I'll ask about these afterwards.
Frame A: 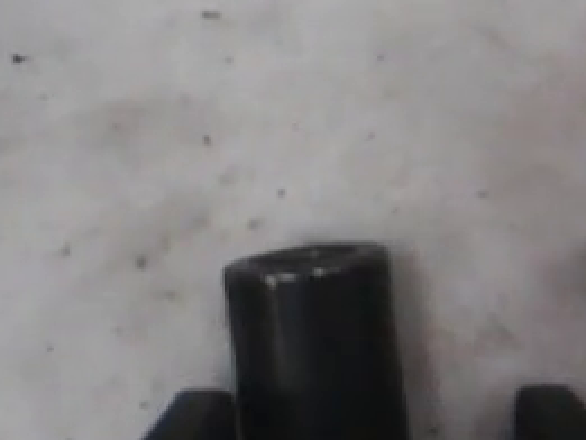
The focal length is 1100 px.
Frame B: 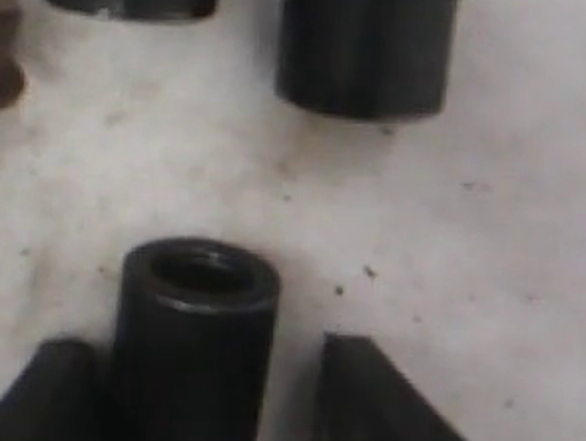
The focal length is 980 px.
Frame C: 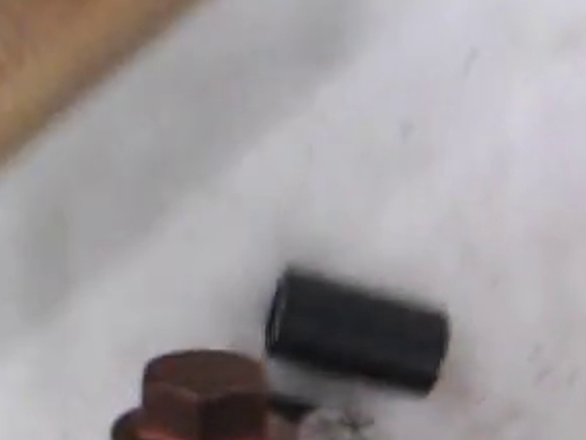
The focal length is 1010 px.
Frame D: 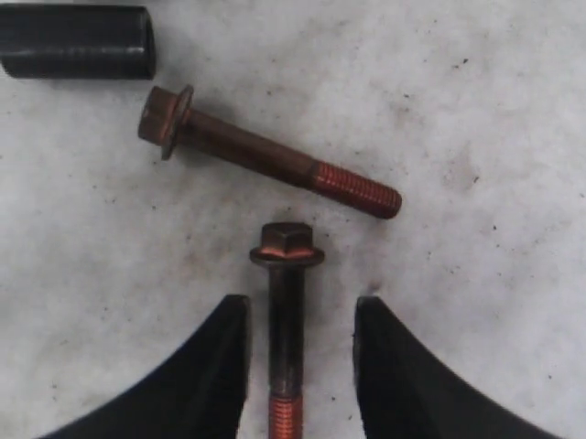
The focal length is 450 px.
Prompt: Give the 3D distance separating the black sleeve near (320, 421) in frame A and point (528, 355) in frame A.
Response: Roughly 2.6 cm.

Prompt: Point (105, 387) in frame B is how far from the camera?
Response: Roughly 11.7 cm.

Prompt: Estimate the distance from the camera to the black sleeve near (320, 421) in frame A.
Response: Roughly 11.1 cm.

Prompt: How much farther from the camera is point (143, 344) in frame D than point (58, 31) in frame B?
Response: 2.3 cm.

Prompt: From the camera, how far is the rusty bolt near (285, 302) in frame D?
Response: Roughly 12.3 cm.

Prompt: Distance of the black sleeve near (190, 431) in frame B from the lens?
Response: Roughly 10.6 cm.

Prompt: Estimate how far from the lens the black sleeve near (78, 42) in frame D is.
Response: Roughly 10.5 cm.

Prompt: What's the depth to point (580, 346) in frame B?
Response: Roughly 13.0 cm.

